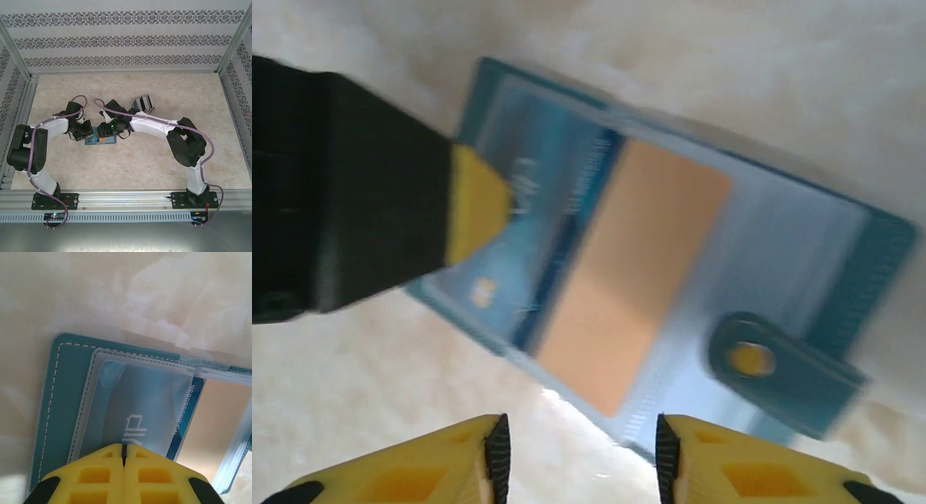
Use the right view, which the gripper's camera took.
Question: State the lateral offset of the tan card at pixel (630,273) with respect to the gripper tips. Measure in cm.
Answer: Approximately 1.6 cm right.

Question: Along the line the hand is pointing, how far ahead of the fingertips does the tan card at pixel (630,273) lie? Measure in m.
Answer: That'd be 0.059 m.

